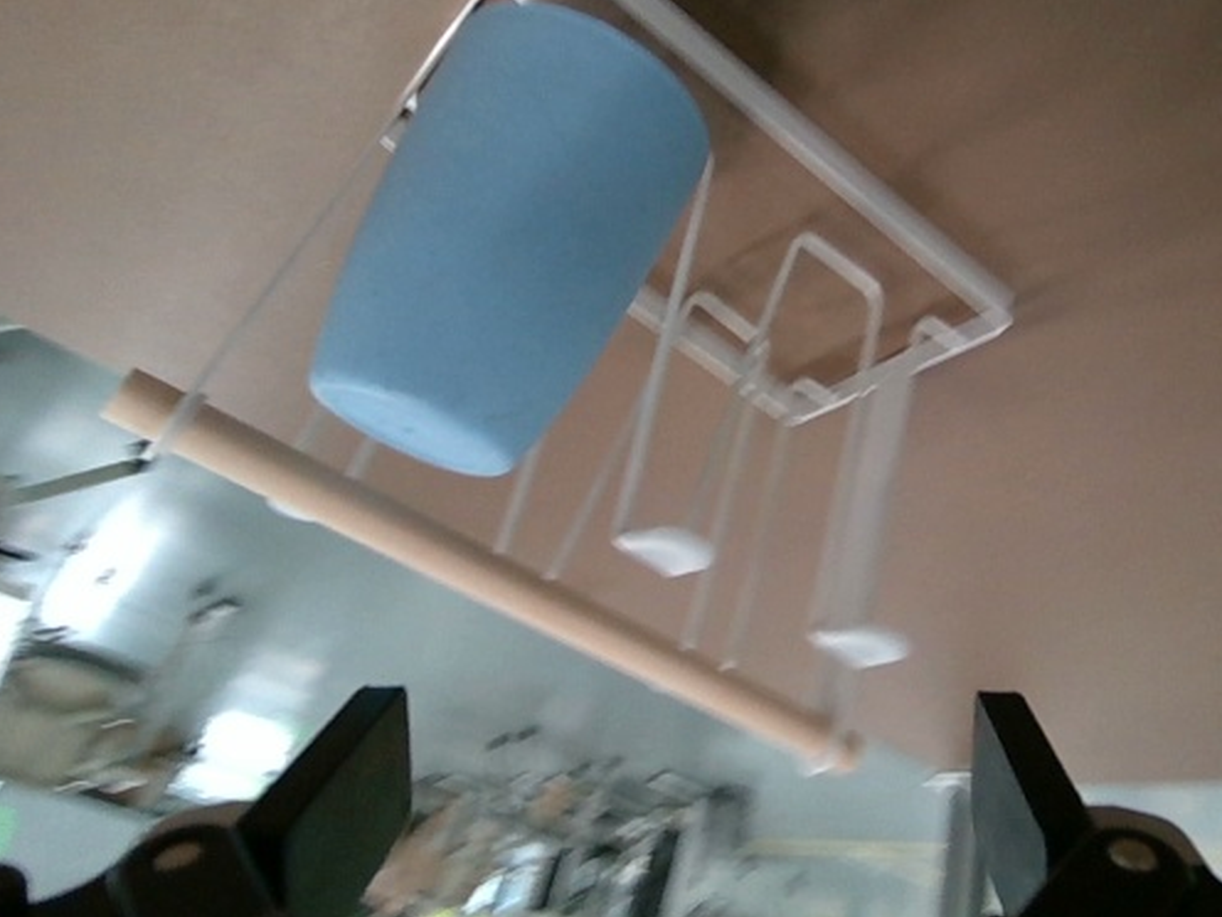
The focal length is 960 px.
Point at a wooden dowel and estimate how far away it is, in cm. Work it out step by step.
Location: (528, 595)
Edge pixels: (117, 392), (854, 765)
Size in pixels = sqrt((854 - 117)^2 + (765 - 392)^2) = 826 px
Actual size: about 24.4 cm
Depth = focal length * actual size / size in pixels = 960 * 24.4 / 826 = 28.4 cm
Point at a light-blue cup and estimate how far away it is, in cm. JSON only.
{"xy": [503, 247], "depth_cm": 22.0}
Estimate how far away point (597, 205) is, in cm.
23.3
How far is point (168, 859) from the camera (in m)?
0.102
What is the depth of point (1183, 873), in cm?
10.1
